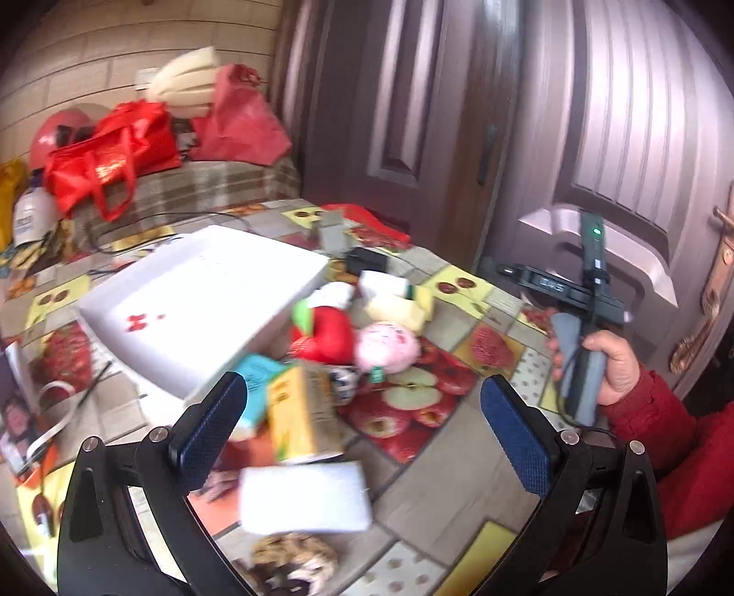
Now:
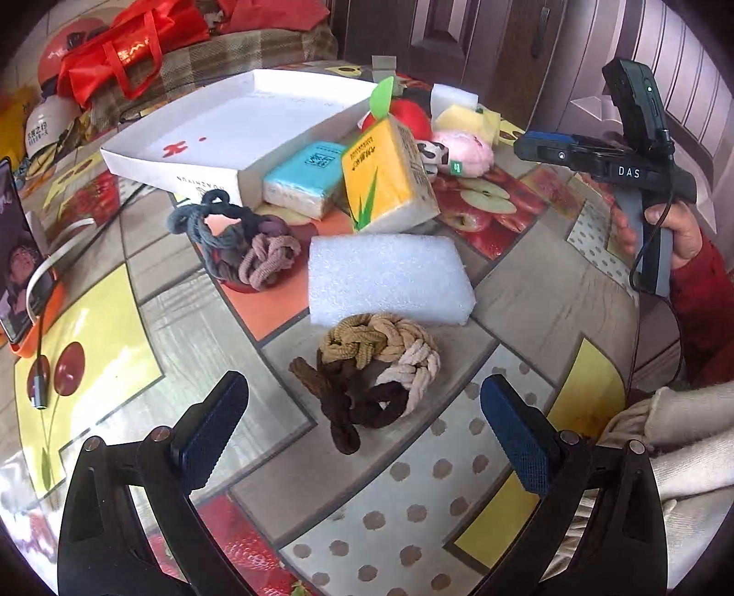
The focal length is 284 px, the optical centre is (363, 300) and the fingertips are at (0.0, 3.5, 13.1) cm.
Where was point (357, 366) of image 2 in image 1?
[277, 565]
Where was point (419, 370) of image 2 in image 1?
[320, 571]
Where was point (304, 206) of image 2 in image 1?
[239, 429]
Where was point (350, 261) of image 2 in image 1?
[271, 491]
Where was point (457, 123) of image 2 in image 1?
[383, 315]
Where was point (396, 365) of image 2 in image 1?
[302, 568]
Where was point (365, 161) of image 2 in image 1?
[282, 403]
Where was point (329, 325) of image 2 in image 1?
[257, 535]
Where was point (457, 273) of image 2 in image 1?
[356, 498]
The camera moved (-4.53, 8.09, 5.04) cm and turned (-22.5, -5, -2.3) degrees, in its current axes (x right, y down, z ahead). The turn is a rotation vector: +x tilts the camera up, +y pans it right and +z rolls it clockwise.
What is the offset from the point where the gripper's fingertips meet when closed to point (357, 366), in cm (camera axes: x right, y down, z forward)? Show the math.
In image 1: (277, 565)
Lens distortion: too large to triangulate
Estimated depth ≈ 12.2 cm
Right of the camera = (x - centre x) × depth / focal length = (357 - 363) × 12.2 / 284 = -0.3 cm
Down from the camera = (y - centre y) × depth / focal length = (366 - 300) × 12.2 / 284 = 2.8 cm
Offset = (right, down, depth) - fingertips = (-0.3, 2.8, 12.2) - (0.0, 3.5, 13.1) = (-0.3, -0.7, -0.9) cm
Would closing now pinch that exact spot? yes
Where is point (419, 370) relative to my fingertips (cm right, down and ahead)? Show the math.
In image 1: (320, 571)
Lens distortion: too large to triangulate
Estimated depth ≈ 12.0 cm
Right of the camera ≈ 2.5 cm
Down from the camera ≈ 3.1 cm
Offset = (right, down, depth) - fingertips = (2.5, 3.1, 12.0) - (0.0, 3.5, 13.1) = (2.5, -0.4, -1.1) cm
Would closing now pinch that exact spot? maybe
